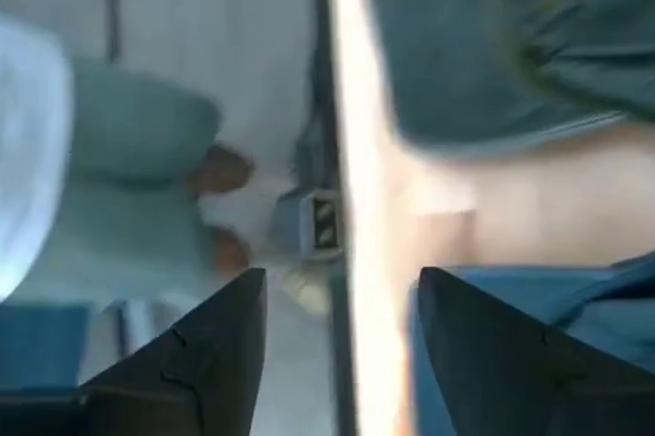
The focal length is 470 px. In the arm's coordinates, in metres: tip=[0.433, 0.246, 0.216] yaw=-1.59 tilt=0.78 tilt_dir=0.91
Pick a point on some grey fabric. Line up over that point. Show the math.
Grey fabric: pixel (470, 112)
Where the gripper would land: (545, 259)
Gap right in the image: about -0.031 m
Gap up in the image: about 0.085 m
Image right, in the arm's axes = (cos(yaw), sin(yaw)) = (cos(-1.59), sin(-1.59)) = (-0.019, -1.000)
Image up, in the arm's axes = (-sin(yaw), cos(yaw)) = (1.000, -0.019)
Move = gap right * image right + gap up * image up = -0.031 * (-0.019, -1.000) + 0.085 * (1.000, -0.019) = (0.086, 0.029) m
New position = tip + move = (0.433, 0.246) + (0.086, 0.029) = (0.519, 0.275) m
Length of the move = sqrt(0.086^2 + 0.029^2) = 0.091 m
Already lined up (within 0.02 m)? 0.091 >= 0.02, so no
